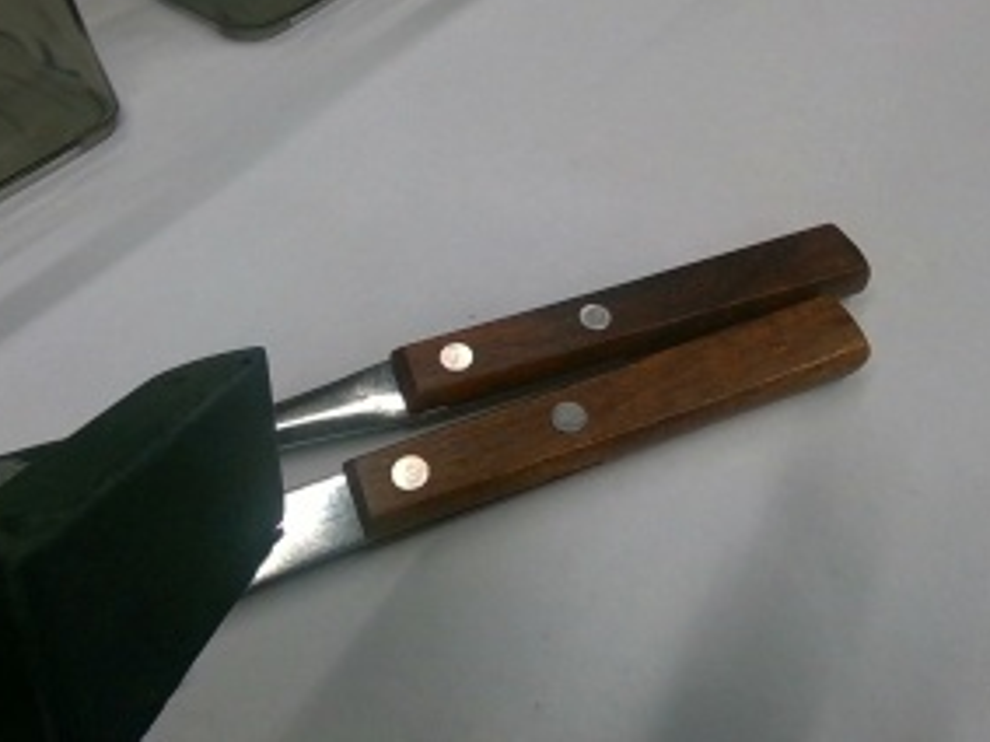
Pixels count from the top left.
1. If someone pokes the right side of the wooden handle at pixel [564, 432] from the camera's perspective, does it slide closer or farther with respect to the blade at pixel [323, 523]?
closer
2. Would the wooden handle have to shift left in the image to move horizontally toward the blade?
yes
